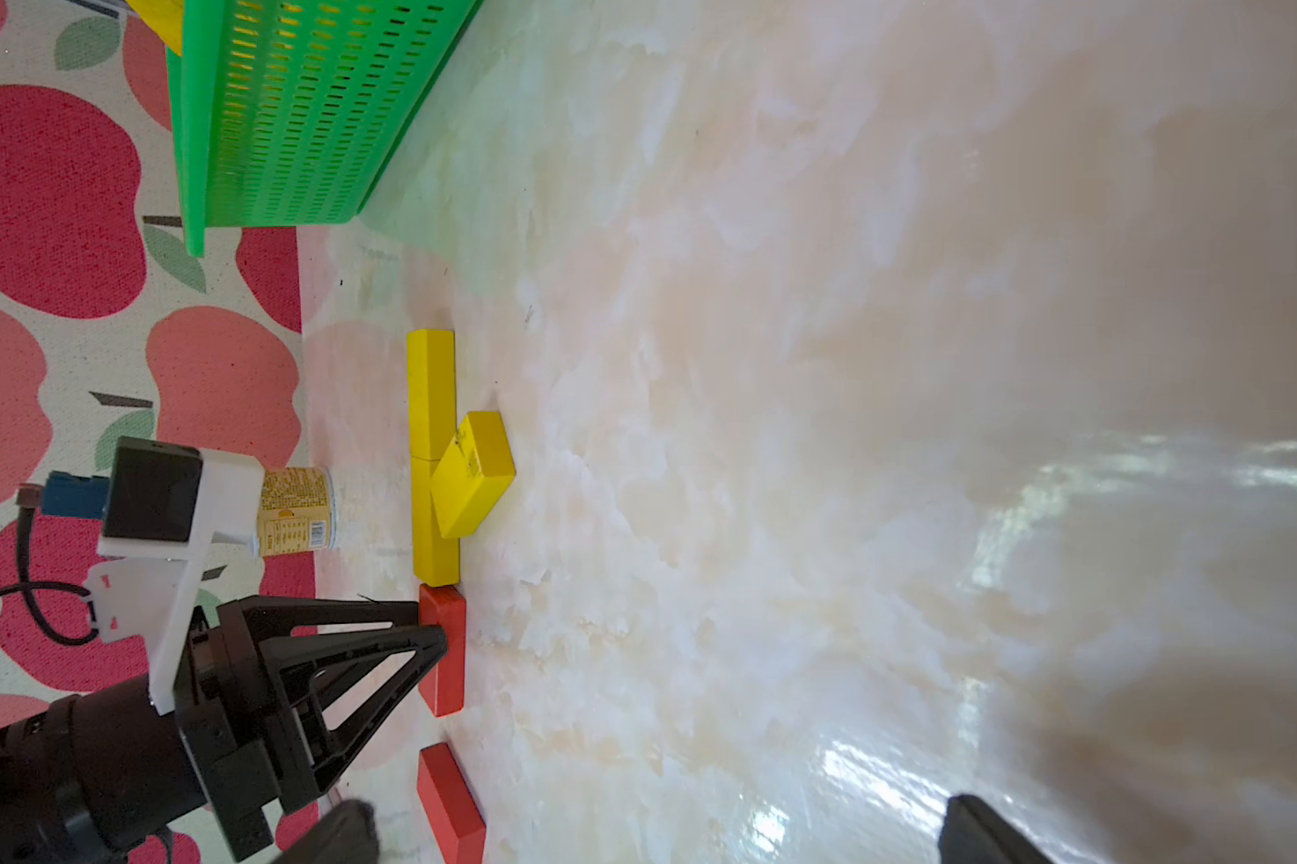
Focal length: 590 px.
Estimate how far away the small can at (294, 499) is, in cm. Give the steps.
Actual size ≈ 7.3 cm
Edges: (294, 467), (294, 552)
Size in the image = 552 - 467 = 85 px
Depth = focal length · actual size / size in the image = 590 · 7.3 / 85 = 50.7 cm
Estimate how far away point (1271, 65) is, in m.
0.077
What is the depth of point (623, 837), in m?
0.204
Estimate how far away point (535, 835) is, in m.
0.258
